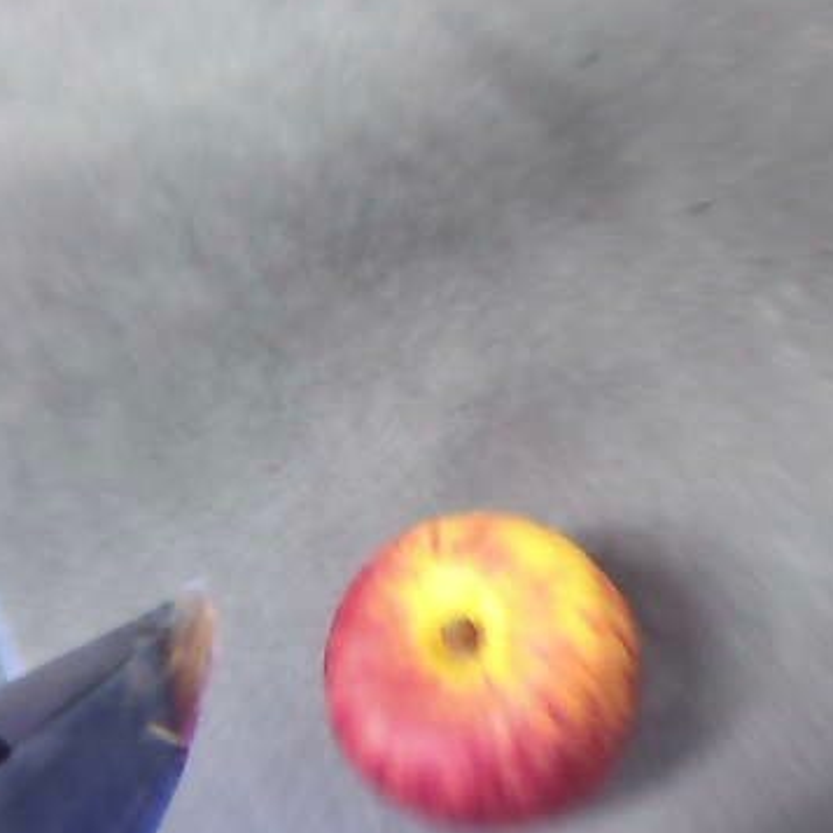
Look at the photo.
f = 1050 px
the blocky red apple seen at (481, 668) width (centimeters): 7.0
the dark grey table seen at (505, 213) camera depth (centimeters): 35.4
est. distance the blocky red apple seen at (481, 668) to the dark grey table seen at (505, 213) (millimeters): 179
